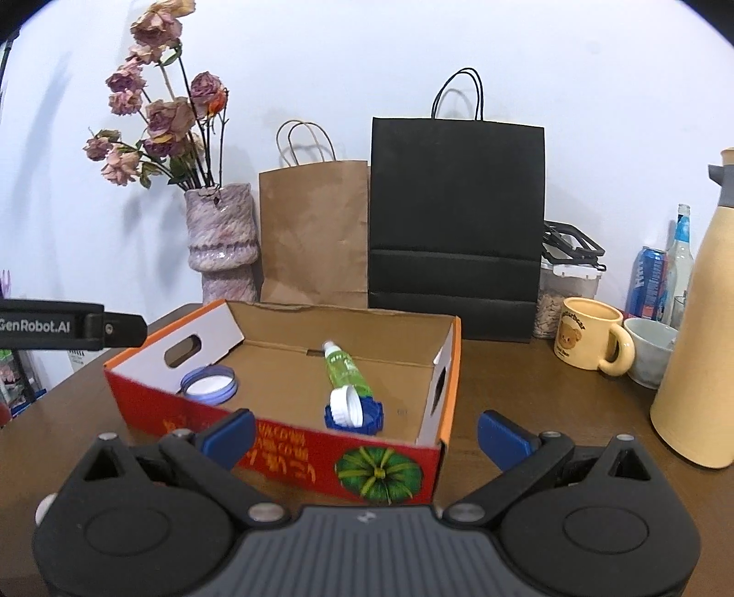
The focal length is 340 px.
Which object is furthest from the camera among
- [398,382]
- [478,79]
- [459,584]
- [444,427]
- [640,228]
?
[640,228]

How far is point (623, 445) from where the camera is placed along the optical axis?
0.235ft

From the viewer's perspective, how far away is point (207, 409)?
0.23 m

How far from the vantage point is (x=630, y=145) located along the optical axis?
1.382 ft

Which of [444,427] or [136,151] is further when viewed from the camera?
[136,151]

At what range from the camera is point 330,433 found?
20.3 cm

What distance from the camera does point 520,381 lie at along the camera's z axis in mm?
385

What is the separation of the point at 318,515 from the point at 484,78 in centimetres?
64.1

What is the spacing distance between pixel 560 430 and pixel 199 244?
1.919 feet

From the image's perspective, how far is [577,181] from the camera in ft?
1.57

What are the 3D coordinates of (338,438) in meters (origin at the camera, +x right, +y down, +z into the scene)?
(-0.019, 0.066, 0.203)

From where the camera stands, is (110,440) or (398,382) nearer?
(110,440)

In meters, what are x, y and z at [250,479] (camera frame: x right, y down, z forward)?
(-0.096, 0.120, 0.247)

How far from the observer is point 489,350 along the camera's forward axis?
1.532 ft

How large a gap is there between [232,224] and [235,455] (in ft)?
1.67

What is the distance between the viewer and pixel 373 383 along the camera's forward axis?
388mm

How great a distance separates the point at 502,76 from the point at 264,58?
446mm

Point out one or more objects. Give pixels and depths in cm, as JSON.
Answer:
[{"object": "worktop", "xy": [528, 395], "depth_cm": 35.6}, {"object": "white cap", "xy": [353, 411], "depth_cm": 29.5}]
